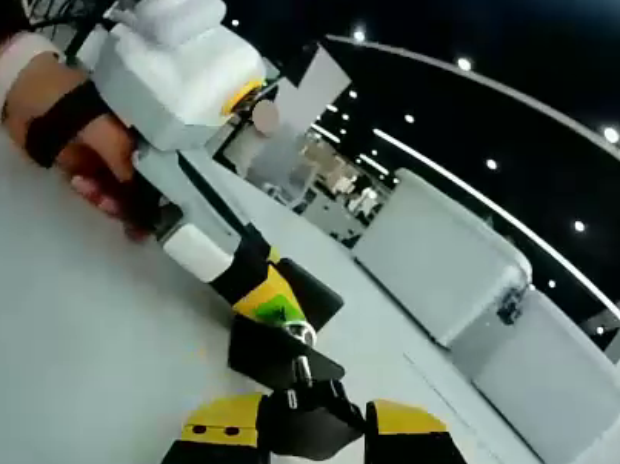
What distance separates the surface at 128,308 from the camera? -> 132 mm
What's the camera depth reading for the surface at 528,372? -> 525 mm
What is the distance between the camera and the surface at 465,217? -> 696 mm
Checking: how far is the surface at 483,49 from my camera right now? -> 2401 mm
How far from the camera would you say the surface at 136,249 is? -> 177 mm
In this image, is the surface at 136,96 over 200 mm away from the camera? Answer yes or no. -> no
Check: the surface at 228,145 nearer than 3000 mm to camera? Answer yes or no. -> yes
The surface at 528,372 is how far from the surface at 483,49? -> 3013 mm
